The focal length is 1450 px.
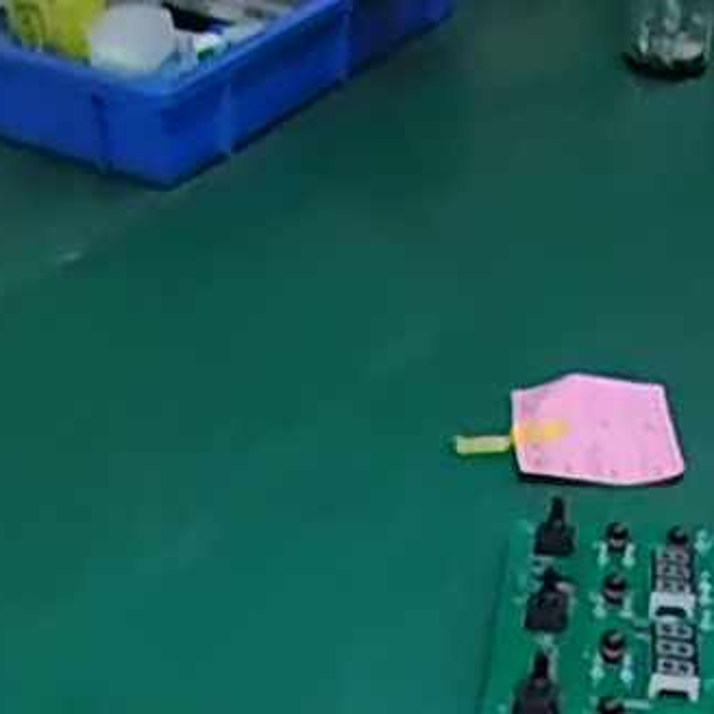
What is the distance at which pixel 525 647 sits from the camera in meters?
0.596

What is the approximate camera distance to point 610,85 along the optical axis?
1145 mm

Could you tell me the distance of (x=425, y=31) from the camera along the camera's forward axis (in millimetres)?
1321

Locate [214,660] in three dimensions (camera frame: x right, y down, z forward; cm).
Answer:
(-6.0, 12.9, 62.0)

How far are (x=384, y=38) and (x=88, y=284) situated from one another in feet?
1.635

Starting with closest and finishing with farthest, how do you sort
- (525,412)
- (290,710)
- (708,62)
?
(290,710)
(525,412)
(708,62)

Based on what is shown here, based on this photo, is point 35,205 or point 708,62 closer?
point 35,205

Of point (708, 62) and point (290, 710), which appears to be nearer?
point (290, 710)

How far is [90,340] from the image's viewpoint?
0.829 metres

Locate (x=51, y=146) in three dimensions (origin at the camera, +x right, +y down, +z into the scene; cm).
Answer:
(-20.4, -14.0, 102.2)

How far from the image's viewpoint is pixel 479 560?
665mm

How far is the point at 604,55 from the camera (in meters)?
1.209

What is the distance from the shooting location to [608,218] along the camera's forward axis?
3.284 feet

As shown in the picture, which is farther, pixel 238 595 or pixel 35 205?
pixel 35 205

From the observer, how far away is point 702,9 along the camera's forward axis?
1.175m

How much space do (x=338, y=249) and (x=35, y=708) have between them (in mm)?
453

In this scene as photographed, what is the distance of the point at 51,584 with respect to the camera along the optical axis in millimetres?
667

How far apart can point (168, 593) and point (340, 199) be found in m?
0.454

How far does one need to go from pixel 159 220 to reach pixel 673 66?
472 mm

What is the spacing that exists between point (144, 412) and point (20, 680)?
0.641 ft

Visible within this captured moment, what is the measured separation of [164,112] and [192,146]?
0.041 m

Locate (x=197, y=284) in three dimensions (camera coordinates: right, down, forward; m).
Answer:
(-0.095, -0.043, 0.894)

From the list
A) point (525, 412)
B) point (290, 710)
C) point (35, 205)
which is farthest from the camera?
point (35, 205)
